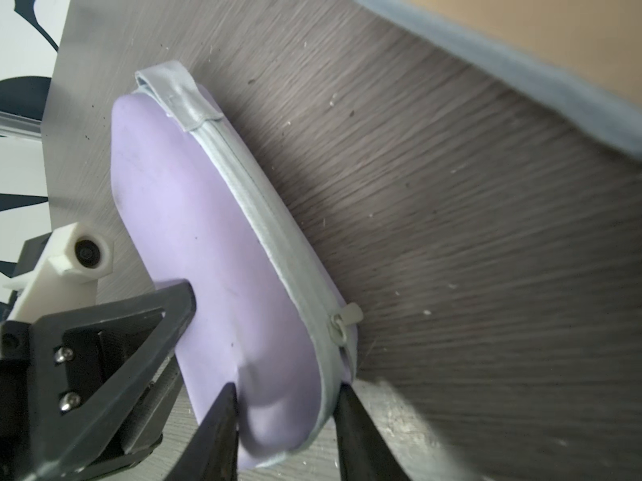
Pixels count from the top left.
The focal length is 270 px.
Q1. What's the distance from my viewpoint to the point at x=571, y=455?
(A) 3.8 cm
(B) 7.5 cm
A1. B

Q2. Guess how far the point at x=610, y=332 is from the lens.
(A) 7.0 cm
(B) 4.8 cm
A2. A

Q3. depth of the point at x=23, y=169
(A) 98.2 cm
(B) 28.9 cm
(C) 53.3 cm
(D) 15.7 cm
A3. C

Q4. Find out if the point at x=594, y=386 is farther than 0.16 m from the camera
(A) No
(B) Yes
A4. A

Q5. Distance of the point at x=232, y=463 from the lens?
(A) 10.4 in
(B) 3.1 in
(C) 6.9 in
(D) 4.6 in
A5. B

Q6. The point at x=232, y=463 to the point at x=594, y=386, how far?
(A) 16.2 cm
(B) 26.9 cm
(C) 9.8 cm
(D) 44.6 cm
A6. C

